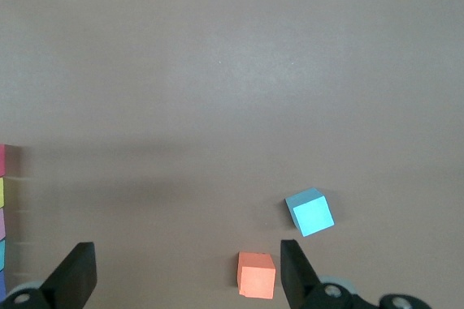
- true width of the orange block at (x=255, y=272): 7 centimeters
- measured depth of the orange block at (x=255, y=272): 58 centimeters
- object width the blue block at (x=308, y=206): 7 centimeters
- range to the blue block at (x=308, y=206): 57 centimeters
